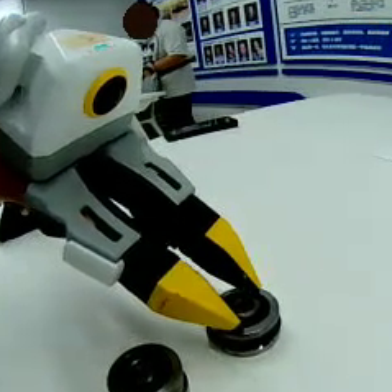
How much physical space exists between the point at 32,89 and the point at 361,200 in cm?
31.1

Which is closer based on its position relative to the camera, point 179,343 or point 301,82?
point 179,343

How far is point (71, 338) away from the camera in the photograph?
0.721 feet

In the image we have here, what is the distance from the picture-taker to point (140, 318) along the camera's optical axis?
8.89 inches

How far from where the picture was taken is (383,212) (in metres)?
0.30

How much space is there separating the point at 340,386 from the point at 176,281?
100 mm

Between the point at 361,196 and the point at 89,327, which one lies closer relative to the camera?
the point at 89,327

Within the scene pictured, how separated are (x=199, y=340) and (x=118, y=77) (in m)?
0.15

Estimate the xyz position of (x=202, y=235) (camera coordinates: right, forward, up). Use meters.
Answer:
(0.004, 0.191, -0.022)

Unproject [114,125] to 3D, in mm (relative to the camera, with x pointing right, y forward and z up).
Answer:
(-46, 189, 41)

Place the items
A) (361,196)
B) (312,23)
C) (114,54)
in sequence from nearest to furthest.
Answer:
(114,54) < (361,196) < (312,23)

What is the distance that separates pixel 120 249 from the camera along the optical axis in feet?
0.54

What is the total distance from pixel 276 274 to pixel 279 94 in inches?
117.26

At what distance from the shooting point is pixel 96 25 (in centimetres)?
416.3

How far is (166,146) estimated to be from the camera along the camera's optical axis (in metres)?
0.67

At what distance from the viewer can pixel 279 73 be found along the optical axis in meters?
2.87

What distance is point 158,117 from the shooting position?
233.9cm
